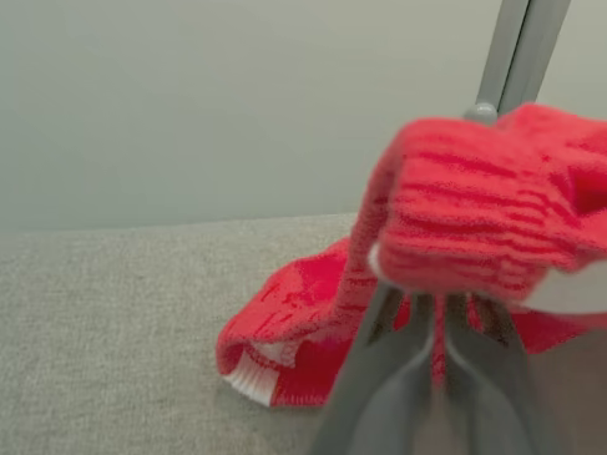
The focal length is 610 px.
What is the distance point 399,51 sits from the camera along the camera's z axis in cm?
60.5

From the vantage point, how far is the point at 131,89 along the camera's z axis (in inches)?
23.55

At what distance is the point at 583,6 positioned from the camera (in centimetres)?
58.8

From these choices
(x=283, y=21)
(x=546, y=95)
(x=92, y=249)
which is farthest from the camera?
(x=546, y=95)

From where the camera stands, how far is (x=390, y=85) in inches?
24.78

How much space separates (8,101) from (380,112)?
13.69 inches

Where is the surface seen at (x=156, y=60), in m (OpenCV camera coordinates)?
(-0.130, -0.152, 0.583)

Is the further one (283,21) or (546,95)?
(546,95)

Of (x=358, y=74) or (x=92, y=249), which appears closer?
(x=92, y=249)

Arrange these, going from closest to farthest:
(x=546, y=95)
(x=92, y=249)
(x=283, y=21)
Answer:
(x=92, y=249) < (x=283, y=21) < (x=546, y=95)

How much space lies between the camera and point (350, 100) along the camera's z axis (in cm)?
63.5

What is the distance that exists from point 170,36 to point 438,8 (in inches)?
9.84

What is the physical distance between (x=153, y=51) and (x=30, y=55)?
0.329 ft

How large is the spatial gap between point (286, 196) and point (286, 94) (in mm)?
130

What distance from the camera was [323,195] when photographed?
2.353 feet

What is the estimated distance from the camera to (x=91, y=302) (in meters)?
0.27

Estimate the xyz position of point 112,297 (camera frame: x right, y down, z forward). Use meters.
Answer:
(-0.078, 0.029, 0.271)

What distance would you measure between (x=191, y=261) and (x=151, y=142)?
1.220 feet

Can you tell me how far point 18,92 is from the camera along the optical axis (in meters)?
0.59

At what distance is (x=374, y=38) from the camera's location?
593 millimetres

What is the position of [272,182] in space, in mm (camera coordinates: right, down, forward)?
(-32, -50, 694)

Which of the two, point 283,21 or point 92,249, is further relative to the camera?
point 283,21

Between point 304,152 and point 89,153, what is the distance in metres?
0.21
